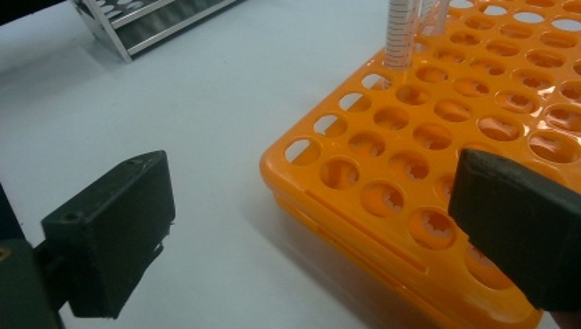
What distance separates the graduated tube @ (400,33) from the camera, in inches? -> The depth is 6.5 in.
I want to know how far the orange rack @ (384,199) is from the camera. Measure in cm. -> Somewhere near 13.2 cm.
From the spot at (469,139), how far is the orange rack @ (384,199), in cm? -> I'd say 5.2 cm.
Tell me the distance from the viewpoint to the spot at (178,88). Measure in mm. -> The spot at (178,88) sits about 282 mm away.
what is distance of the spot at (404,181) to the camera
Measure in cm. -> About 13.0 cm.
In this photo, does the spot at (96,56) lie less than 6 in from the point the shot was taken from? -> nope
